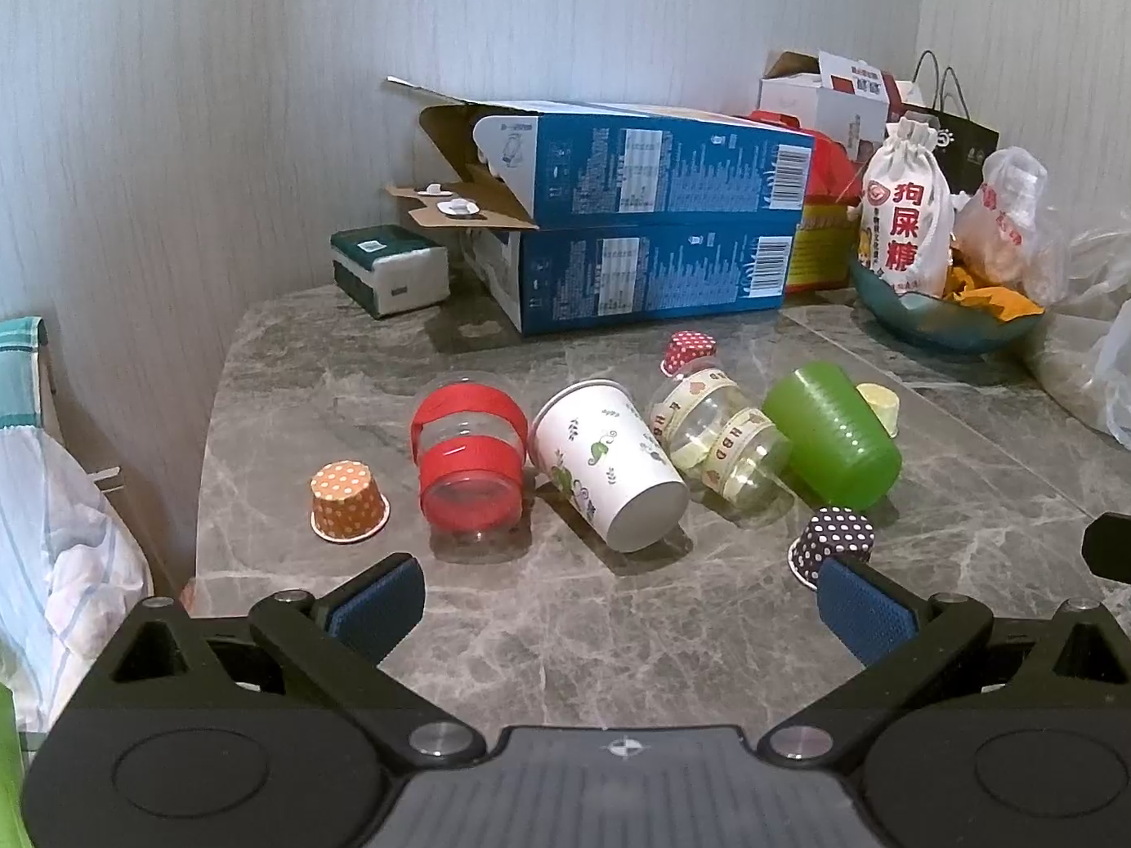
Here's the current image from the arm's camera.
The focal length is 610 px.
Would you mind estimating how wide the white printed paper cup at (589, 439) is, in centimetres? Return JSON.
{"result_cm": 5.7}
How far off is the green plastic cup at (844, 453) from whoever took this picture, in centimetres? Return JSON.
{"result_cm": 34.8}
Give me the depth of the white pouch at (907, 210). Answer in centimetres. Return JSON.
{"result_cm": 55.2}
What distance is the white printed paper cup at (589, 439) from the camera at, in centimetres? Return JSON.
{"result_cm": 32.7}
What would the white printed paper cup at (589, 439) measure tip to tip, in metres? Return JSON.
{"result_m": 0.100}
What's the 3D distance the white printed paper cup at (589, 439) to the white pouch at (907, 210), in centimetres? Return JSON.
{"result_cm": 44.7}
